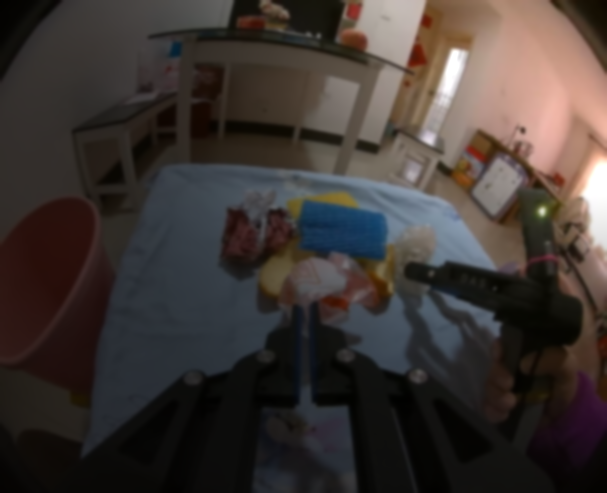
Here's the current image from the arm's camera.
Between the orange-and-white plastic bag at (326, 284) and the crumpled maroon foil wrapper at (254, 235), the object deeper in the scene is the crumpled maroon foil wrapper.
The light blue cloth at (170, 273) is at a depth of 18.6 cm.
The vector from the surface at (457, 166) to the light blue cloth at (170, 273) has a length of 293.3 cm.
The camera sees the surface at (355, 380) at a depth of 6.5 cm.
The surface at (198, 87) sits 124.1 cm from the camera.
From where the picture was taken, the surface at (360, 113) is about 69.8 cm away.
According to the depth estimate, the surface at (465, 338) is 19.7 cm from the camera.
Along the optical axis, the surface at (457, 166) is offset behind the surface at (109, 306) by 204.1 cm.
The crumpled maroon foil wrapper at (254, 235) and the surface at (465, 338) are 24.7 cm apart.
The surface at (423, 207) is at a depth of 35.8 cm.
